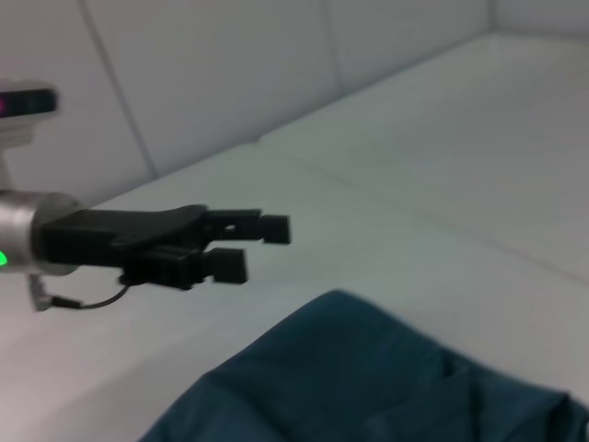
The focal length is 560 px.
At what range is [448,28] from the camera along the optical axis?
1.132 metres

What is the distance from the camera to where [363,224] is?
2.101 feet

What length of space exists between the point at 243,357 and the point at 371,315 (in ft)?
0.359

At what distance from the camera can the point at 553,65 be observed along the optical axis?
94.1 centimetres

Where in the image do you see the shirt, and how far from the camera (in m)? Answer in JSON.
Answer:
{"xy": [369, 387], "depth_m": 0.410}

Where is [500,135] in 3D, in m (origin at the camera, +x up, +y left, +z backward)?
(0.117, -0.269, -0.756)

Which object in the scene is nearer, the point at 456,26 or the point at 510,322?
the point at 510,322

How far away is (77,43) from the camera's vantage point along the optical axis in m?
0.799

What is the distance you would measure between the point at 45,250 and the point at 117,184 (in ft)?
1.699

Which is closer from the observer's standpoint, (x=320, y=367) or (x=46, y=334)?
(x=320, y=367)

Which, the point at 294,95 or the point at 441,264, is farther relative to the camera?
the point at 294,95

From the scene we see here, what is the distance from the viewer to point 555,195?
60.3 centimetres

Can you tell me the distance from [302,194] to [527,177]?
0.907ft

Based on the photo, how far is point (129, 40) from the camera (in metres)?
0.831

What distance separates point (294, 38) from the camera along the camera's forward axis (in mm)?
966

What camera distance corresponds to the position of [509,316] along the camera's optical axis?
0.466 meters

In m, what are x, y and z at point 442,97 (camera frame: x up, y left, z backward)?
(0.209, -0.236, -0.929)

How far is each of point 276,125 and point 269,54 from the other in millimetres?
123
